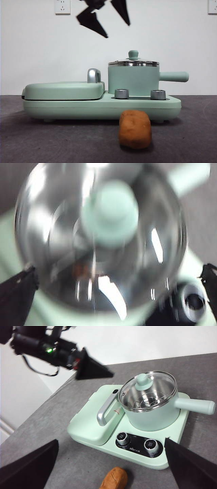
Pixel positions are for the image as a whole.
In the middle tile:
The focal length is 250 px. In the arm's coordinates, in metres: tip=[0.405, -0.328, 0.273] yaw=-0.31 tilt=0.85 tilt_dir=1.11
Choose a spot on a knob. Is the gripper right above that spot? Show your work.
Knob: pixel (110, 212)
Going straight down, the gripper lands at: (102, 303)
Offset right in the image ≈ 0.000 m
Offset up in the image ≈ 0.060 m
Image right, in the arm's axes = (cos(yaw), sin(yaw)) = (cos(-0.31), sin(-0.31)) = (0.952, -0.305)
Image up, in the arm's axes = (-sin(yaw), cos(yaw)) = (0.305, 0.952)
Move = offset right * image right + offset up * image up = 0.000 * (0.952, -0.305) + 0.060 * (0.305, 0.952) = (0.018, 0.057) m
New position = tip + move = (0.405, -0.328) + (0.018, 0.057) = (0.423, -0.271) m
Length of the move = sqrt(0.018^2 + 0.057^2) = 0.060 m
Lined up (within 0.02 m)? 0.060 >= 0.02, so no
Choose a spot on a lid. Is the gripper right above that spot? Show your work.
Lid: pixel (101, 224)
Going straight down, the gripper lands at: (102, 303)
Offset right in the image ≈ -0.006 m
Offset up in the image ≈ 0.056 m
Image right, in the arm's axes = (cos(yaw), sin(yaw)) = (cos(-0.31), sin(-0.31)) = (0.952, -0.305)
Image up, in the arm's axes = (-sin(yaw), cos(yaw)) = (0.305, 0.952)
Move = offset right * image right + offset up * image up = -0.006 * (0.952, -0.305) + 0.056 * (0.305, 0.952) = (0.011, 0.055) m
New position = tip + move = (0.405, -0.328) + (0.011, 0.055) = (0.416, -0.273) m
Length of the move = sqrt(0.011^2 + 0.055^2) = 0.056 m
Lined up (within 0.02 m)? 0.056 >= 0.02, so no
